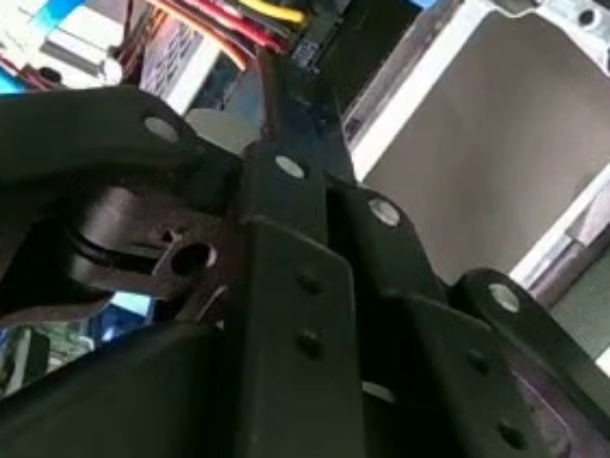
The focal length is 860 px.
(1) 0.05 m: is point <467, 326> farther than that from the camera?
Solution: yes
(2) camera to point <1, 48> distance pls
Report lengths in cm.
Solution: Around 25.8 cm.
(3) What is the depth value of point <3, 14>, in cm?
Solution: Roughly 25.2 cm from the viewpoint.
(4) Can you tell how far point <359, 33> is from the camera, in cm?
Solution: Close to 16.6 cm.
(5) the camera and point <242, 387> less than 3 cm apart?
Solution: no
